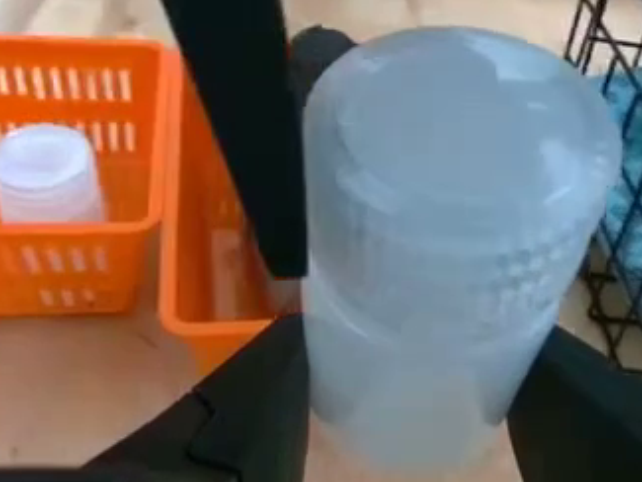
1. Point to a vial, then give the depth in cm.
column 439, row 245, 6.0cm
